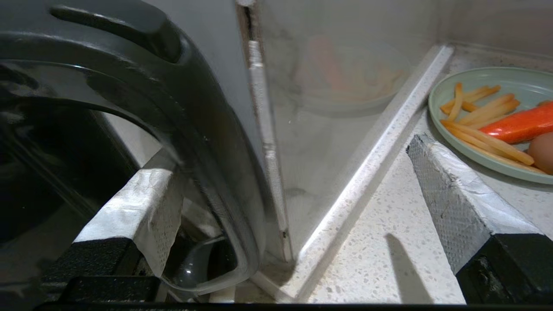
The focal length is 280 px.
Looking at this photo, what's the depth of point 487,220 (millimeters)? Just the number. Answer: 78
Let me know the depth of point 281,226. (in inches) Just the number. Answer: 6.5
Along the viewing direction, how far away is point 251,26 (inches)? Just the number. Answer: 3.4
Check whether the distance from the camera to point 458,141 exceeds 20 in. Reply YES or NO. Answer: NO
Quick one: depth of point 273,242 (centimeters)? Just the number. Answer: 18.0
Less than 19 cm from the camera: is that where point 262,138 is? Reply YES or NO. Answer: YES
